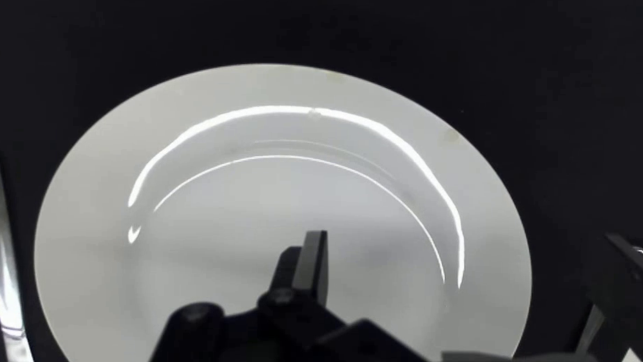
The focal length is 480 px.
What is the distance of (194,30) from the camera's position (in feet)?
0.696

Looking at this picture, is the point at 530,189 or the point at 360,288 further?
the point at 360,288

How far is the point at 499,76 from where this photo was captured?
0.209 metres

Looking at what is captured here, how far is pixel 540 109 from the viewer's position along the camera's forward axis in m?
0.213

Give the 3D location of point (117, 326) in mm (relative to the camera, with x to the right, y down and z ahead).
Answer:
(-108, 78, 263)

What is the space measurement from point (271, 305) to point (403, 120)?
115 millimetres

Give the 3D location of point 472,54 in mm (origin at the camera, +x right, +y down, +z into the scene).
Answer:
(67, -56, 206)

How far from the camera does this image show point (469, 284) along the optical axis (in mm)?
242

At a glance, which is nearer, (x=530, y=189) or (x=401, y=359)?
(x=401, y=359)

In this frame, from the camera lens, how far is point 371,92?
0.199 m

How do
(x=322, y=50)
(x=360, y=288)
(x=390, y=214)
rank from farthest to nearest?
1. (x=360, y=288)
2. (x=390, y=214)
3. (x=322, y=50)

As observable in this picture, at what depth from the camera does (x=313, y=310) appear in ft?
0.362

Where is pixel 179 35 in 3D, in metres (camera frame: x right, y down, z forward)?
(-0.061, -0.063, 0.214)

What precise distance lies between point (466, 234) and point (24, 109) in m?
0.215

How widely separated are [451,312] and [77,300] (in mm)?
196

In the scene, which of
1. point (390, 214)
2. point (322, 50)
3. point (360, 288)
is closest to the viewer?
point (322, 50)

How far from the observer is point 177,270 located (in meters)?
0.257

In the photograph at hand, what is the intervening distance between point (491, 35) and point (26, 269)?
0.268 meters

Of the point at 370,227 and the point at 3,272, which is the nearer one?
the point at 370,227

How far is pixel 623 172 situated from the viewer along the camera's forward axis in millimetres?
222

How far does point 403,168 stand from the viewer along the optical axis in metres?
0.216

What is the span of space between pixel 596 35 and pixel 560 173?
65mm

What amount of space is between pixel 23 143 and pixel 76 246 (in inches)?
2.17
